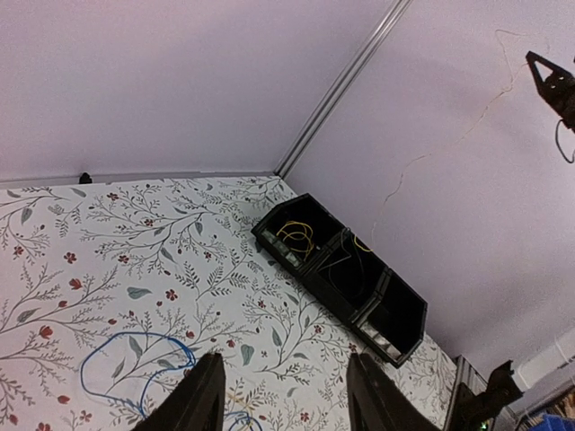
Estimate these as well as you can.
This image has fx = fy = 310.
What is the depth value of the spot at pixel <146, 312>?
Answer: 333 mm.
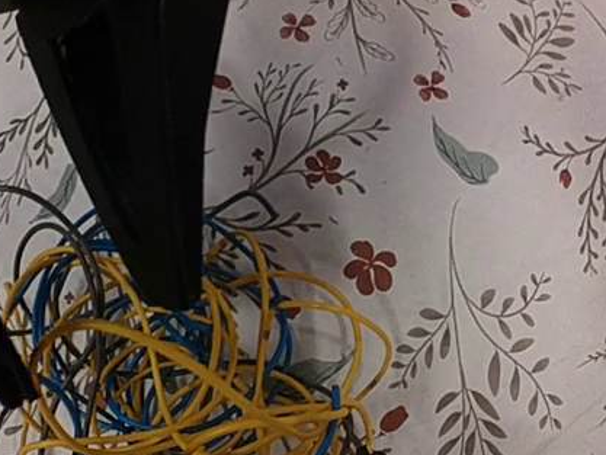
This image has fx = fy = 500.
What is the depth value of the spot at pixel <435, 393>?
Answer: 145 mm.
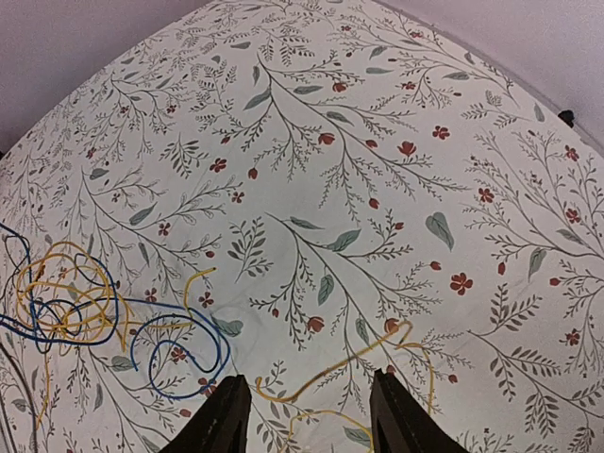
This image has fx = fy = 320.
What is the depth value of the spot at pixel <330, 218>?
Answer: 253 mm.
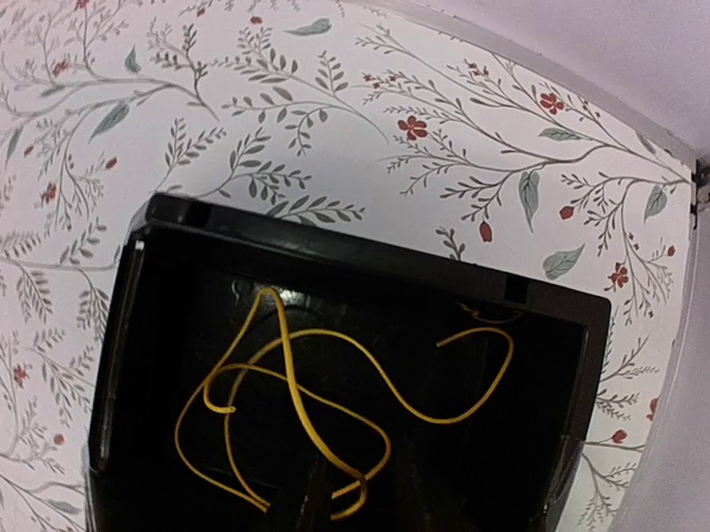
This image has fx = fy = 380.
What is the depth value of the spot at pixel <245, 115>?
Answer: 187 mm.
